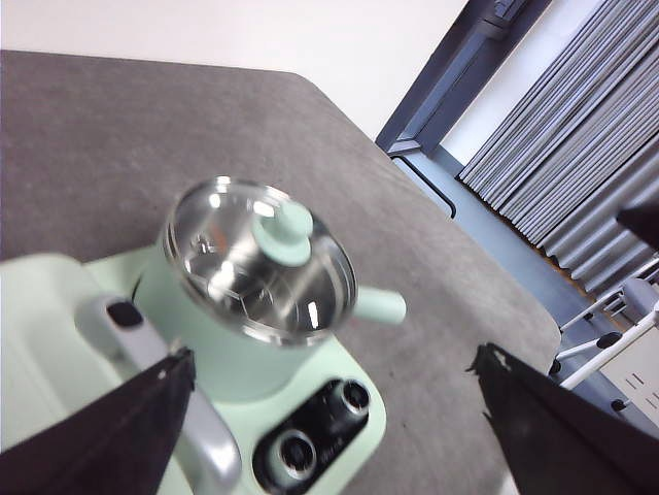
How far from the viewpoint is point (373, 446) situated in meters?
0.406

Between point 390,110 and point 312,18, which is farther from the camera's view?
point 390,110

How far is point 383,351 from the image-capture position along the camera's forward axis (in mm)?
583

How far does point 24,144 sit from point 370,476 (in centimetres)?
49.2

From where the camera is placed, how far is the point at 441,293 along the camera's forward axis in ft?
2.465

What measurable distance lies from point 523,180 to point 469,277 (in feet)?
9.155

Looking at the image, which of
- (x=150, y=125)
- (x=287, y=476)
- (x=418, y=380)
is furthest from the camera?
(x=150, y=125)

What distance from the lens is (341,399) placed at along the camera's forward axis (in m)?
0.398

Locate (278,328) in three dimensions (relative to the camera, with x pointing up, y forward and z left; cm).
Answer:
(-5.7, 32.8, 4.1)

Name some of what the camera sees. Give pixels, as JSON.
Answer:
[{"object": "steamer", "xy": [252, 284]}]

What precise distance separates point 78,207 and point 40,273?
0.618 feet

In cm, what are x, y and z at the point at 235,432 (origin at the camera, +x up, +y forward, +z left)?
(-13.6, 34.7, 7.5)

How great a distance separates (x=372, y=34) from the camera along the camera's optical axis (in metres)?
1.198

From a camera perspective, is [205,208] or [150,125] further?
[150,125]

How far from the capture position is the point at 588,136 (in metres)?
3.041

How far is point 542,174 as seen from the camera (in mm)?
3265

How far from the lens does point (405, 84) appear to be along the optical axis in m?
1.559

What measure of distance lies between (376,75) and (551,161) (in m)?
2.280
